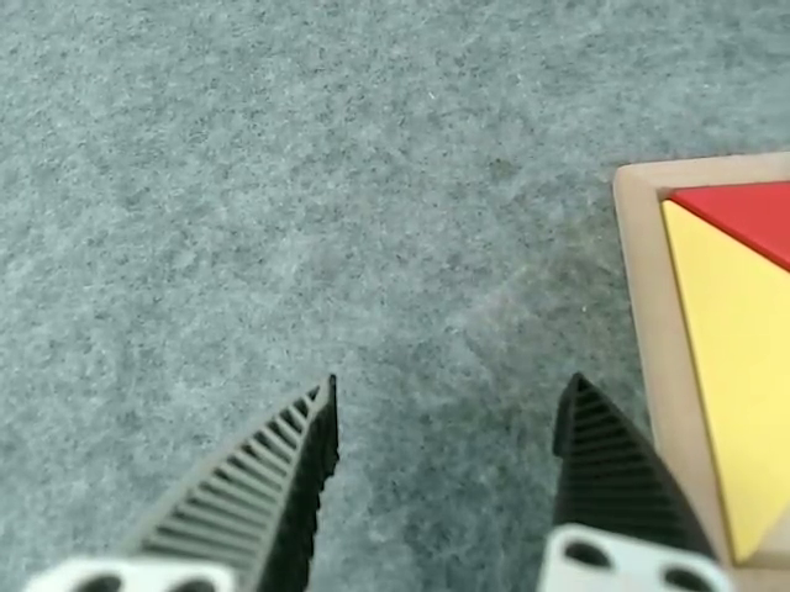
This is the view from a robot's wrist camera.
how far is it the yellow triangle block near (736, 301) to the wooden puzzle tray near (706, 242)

~2cm

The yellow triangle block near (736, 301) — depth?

~15cm

